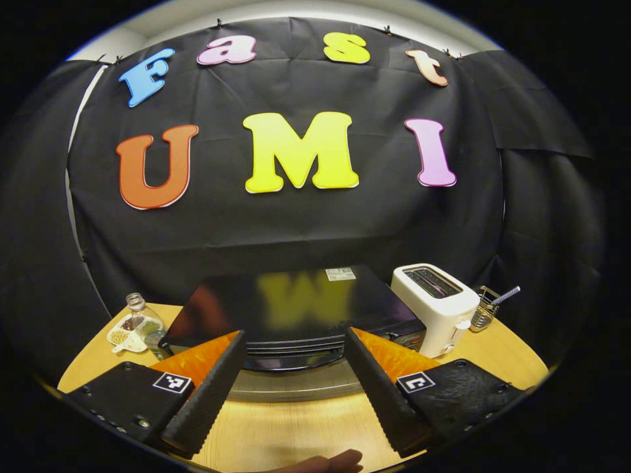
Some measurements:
Question: Now determine: the white toaster at (434, 301) or the electric oven at (290, 317), which is farther from the camera?
Answer: It's the white toaster.

Question: The spot at (290, 360) to pixel (211, 291), how far?
Answer: Roughly 18.7 centimeters.

Question: Between the white toaster at (434, 301) and the electric oven at (290, 317), what's the distance?
Answer: Best guess: 23.4 centimeters.

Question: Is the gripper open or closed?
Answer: Open

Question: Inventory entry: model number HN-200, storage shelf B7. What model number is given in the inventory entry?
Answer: The model number given is HN-200.

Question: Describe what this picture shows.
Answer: A fisheye view shows an open two-jawed gripper in front of a wooden table with a glossy black appliance, a white toaster and a few small items, with colourful letters on a black curtain behind.

Question: What's the spatial distance between pixel (298, 132) and pixel (181, 333)?
Answer: Straight line: 61.7 centimeters.

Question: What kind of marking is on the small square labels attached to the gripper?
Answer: Black-and-white fiducial-style patterns

